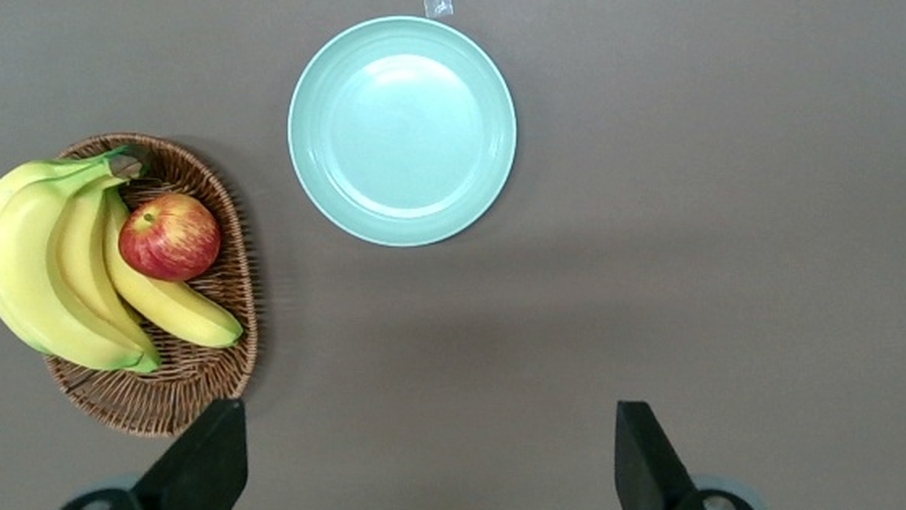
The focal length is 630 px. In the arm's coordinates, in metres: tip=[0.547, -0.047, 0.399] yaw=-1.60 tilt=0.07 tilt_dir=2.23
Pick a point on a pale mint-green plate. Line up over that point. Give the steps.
Pale mint-green plate: pixel (400, 117)
Spot straight below the gripper: (486, 188)
Error right in the picture ≈ -0.075 m
Error up in the picture ≈ 0.063 m
Picture right, in the arm's axes = (cos(yaw), sin(yaw)) = (cos(-1.60), sin(-1.60)) = (-0.029, -1.000)
Picture up, in the arm's axes = (-sin(yaw), cos(yaw)) = (1.000, -0.029)
Move = error right × picture right + error up × picture up = -0.075 × (-0.029, -1.000) + 0.063 × (1.000, -0.029) = (0.065, 0.073) m
Goal = tip + move = (0.547, -0.047) + (0.065, 0.073) = (0.612, 0.026) m
Distance to move = √(0.065² + 0.073²) = 0.098 m
Already lined up (within 0.02 m)? 0.098 ≥ 0.02, so no
